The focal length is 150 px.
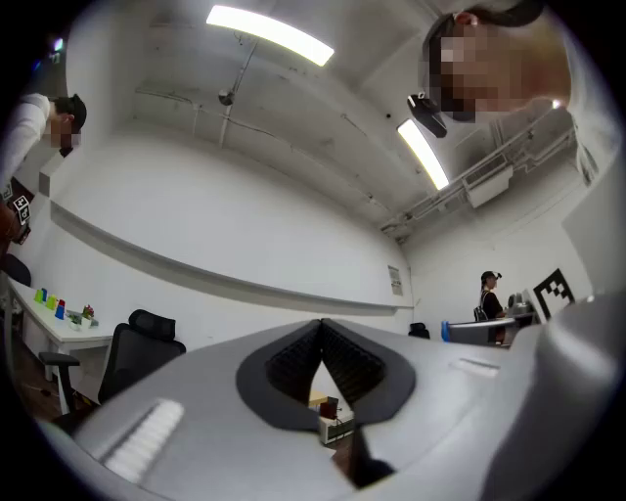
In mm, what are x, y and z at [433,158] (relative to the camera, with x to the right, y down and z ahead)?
(1430, -1098, 1320)

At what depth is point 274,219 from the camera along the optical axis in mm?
1526

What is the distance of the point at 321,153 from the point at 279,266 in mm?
1679

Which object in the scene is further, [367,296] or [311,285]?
[367,296]

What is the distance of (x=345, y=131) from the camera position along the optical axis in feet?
5.299

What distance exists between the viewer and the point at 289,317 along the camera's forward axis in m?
1.334

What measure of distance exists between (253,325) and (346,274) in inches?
47.05

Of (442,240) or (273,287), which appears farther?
(442,240)

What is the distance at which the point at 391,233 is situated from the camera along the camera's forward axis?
308.4 cm

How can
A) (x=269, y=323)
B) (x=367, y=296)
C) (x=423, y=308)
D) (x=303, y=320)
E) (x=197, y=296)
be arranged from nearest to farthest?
(x=197, y=296)
(x=269, y=323)
(x=303, y=320)
(x=367, y=296)
(x=423, y=308)

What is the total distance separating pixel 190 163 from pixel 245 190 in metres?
0.706

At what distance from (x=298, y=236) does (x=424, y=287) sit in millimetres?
2796

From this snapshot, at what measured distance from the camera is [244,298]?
117.2 cm

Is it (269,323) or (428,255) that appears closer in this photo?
(269,323)

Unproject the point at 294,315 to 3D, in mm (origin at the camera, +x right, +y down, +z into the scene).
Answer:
(-198, 658, 1374)

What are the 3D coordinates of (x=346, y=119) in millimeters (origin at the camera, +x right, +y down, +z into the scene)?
(400, -1629, 1485)

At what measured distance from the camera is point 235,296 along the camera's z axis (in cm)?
114.1

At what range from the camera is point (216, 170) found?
1.332 metres

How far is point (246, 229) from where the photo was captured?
1297 mm

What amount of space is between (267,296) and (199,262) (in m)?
0.658

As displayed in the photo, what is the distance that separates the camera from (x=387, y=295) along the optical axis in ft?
7.127

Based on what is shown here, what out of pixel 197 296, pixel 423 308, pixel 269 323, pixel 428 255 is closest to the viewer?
pixel 197 296

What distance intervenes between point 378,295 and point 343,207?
4.998ft
